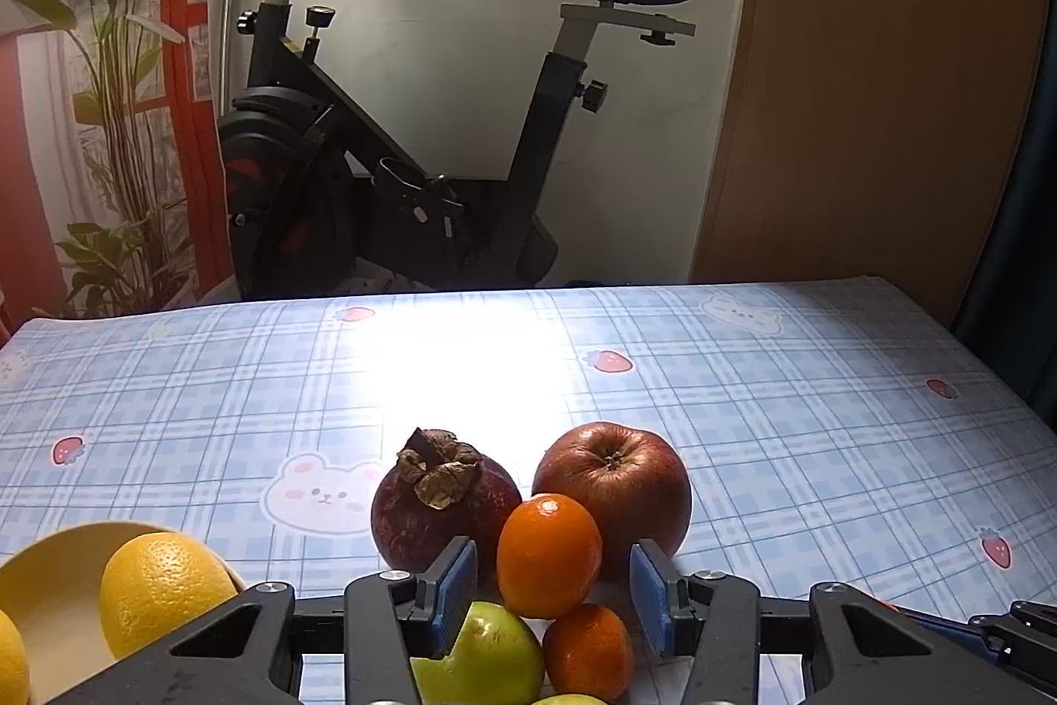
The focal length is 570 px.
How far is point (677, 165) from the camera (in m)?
1.103
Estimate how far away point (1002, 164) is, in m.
0.406
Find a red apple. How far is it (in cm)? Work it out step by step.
Location: (630, 479)
Edge pixels: (571, 430), (669, 554)
Size in the image = √((669 − 571)² + (554 − 430)²) = 158 px
Real size ≈ 6.2 cm
Distance from the camera = focal length × real size / size in the image = 570 × 6.2 / 158 = 22.4 cm
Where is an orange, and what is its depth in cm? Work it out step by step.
Location: (551, 547)
Edge pixels: (549, 493), (549, 618)
Size in the image = 618 − 493 = 125 px
Real size ≈ 4.2 cm
Distance from the camera = focal length × real size / size in the image = 570 × 4.2 / 125 = 19.2 cm
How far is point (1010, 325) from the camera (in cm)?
47.1
